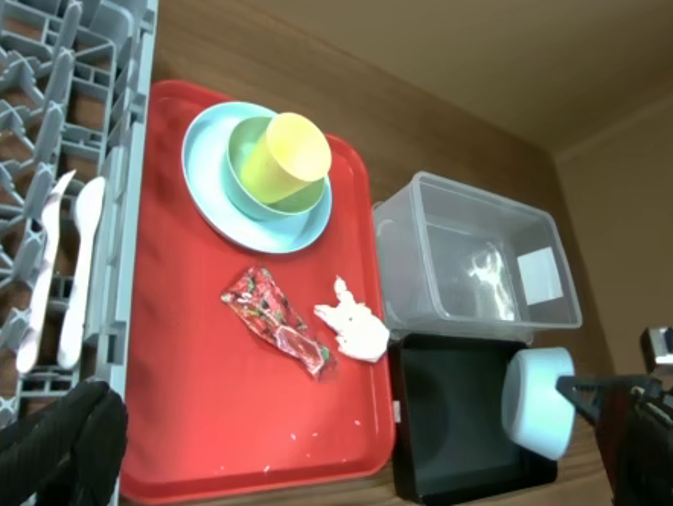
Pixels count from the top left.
How far are the pincers' tips from the yellow cup? Answer in inches.
Answer: 15.9 inches
How far is the bowl @ (302, 201) from where the fingertips are? Answer in inches.
Answer: 17.5 inches
How far forward must the end effector still travel before its fingertips draw level with the white plastic utensil @ (89, 206)? Answer in inches.
Answer: 11.6 inches
Figure out whether the white plastic utensil @ (89, 206) lies left or right of the hand.
Answer: left
